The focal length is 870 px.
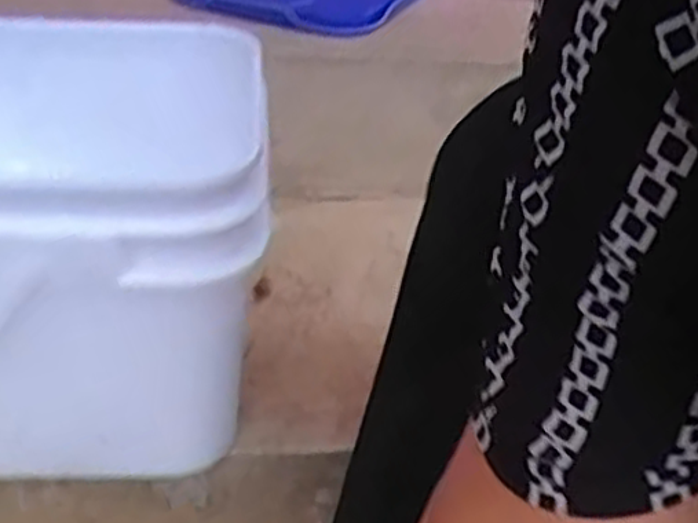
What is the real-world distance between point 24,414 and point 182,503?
132 mm

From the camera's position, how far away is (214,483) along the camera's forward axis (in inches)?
20.37

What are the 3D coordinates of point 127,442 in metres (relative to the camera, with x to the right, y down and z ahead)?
(-0.122, 0.100, 0.467)

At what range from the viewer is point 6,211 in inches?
14.34

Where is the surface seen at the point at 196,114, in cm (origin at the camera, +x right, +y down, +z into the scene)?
(-10.4, -10.0, 58.7)

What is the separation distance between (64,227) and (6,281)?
3.9 centimetres

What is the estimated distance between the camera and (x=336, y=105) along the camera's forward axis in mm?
728

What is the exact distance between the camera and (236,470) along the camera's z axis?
20.22 inches

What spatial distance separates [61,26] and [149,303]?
199mm

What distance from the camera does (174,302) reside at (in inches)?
16.35

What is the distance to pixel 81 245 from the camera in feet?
1.220

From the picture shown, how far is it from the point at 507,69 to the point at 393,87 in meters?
0.102

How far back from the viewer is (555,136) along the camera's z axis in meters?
0.237

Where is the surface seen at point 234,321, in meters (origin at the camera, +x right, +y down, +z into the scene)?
(-0.060, 0.031, 0.450)

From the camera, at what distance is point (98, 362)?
1.399 feet

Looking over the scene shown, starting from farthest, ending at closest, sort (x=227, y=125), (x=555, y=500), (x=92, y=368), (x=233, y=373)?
(x=227, y=125), (x=233, y=373), (x=92, y=368), (x=555, y=500)

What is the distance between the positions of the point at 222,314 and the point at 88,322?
0.225 feet

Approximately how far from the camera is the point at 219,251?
0.395 m

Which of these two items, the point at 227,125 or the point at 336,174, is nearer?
the point at 227,125

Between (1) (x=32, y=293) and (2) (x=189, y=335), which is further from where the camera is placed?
(2) (x=189, y=335)

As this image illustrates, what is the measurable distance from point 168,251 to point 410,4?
1.623ft

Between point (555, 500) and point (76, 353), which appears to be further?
point (76, 353)

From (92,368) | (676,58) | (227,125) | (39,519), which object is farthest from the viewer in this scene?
(227,125)
